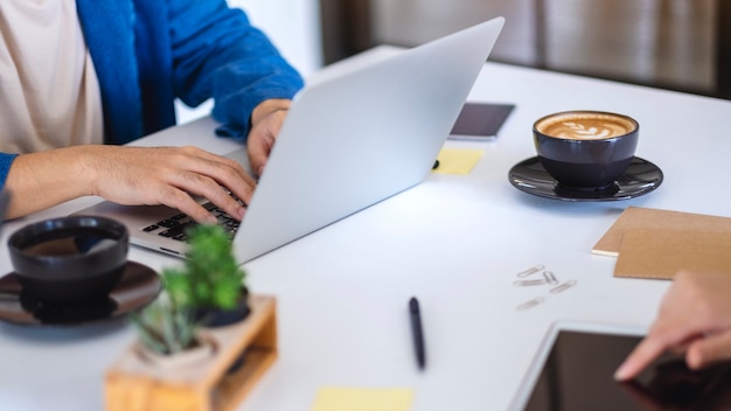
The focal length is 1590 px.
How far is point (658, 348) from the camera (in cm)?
123.8
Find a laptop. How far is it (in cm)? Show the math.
Position in the image: (345, 144)
Endpoints: (166, 252), (502, 25)
Size in pixels = sqrt((502 - 166)^2 + (252 - 25)^2) = 405 px
True size ≈ 38.0 cm
Distance from the camera = focal length * true size / size in pixels = 1590 * 38.0 / 405 = 149.2 cm
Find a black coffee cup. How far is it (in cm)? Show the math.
Position in the image: (70, 258)
Endpoints: (13, 265), (126, 252)
Size in pixels = sqrt((126 - 13)^2 + (265 - 252)^2) = 114 px
True size ≈ 9.4 cm
Distance from the camera = focal length * true size / size in pixels = 1590 * 9.4 / 114 = 131.1 cm
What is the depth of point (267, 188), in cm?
140.0
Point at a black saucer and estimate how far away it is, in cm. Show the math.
Position in the image: (615, 192)
Endpoints: (508, 179), (661, 182)
Size in pixels = sqrt((661 - 508)^2 + (182 - 179)^2) = 153 px
True size ≈ 15.5 cm
Distance from the camera = focal length * true size / size in pixels = 1590 * 15.5 / 153 = 161.1 cm
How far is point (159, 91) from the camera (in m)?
2.08
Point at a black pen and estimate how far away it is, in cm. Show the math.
Position in the image: (417, 332)
Endpoints: (412, 297), (422, 368)
Size in pixels = sqrt((422 - 412)^2 + (368 - 297)^2) = 72 px
True size ≈ 5.9 cm
Distance from the camera = focal length * true size / size in pixels = 1590 * 5.9 / 72 = 130.3 cm
